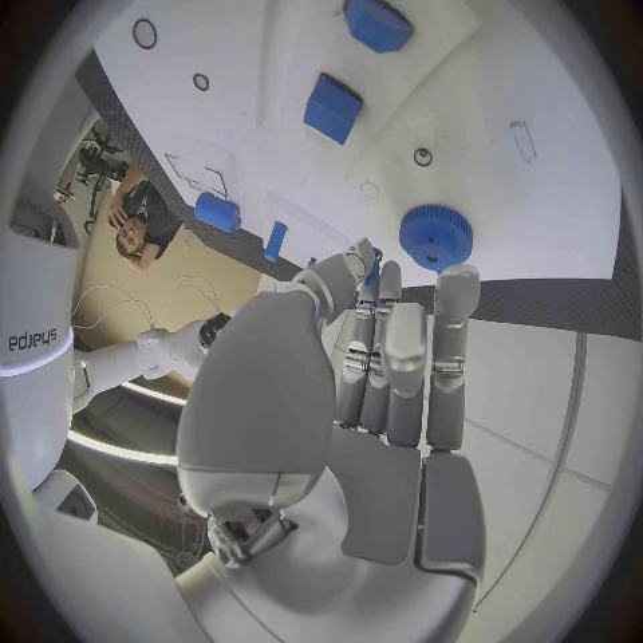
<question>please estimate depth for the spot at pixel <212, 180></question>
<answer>approximately 137mm</answer>
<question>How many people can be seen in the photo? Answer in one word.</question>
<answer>One</answer>
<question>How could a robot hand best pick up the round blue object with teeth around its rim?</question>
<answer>Grip opposite sides of its rim</answer>
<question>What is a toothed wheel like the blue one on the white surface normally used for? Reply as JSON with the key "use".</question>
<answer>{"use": "transmitting rotation between machine parts"}</answer>
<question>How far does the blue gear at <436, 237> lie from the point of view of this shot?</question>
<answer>approximately 113mm</answer>
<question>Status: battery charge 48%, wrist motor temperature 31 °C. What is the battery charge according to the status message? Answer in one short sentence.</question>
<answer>The battery charge is 48%.</answer>
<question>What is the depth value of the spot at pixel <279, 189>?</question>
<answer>approximately 157mm</answer>
